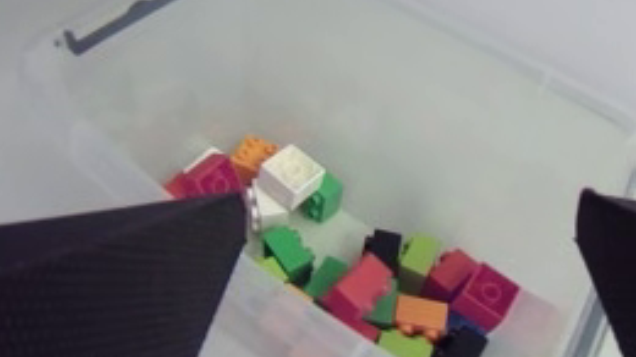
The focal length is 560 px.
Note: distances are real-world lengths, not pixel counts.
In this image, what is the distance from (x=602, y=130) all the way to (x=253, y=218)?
23.0 centimetres

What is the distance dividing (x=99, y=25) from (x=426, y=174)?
21.8cm

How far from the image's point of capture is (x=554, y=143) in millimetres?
283

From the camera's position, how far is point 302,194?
37.2 centimetres

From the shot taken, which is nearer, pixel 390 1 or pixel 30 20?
pixel 390 1

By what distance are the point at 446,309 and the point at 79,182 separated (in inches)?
11.34

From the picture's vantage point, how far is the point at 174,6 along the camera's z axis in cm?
31.6

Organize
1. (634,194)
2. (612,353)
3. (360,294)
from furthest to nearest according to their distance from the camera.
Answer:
(612,353) → (360,294) → (634,194)

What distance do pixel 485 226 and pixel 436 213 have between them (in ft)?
0.117

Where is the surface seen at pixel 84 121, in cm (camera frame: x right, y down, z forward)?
(-10.0, -2.0, 22.3)

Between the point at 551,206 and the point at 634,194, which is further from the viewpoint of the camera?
the point at 551,206

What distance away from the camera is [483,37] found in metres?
0.283

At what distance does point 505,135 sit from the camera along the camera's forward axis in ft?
0.984

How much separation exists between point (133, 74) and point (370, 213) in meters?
0.192

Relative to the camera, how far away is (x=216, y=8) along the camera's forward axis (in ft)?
1.126

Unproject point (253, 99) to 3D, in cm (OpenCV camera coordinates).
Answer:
(-4.9, -5.8, 41.0)

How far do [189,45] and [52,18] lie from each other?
0.299 m

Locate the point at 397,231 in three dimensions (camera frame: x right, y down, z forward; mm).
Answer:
(56, 39, 400)

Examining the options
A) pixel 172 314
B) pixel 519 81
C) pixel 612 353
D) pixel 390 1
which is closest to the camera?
pixel 172 314

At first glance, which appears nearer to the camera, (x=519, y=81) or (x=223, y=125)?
(x=519, y=81)

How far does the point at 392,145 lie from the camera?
1.169 ft

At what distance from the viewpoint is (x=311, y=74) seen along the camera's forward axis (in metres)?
0.366

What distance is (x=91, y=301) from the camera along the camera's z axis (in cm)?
6.2
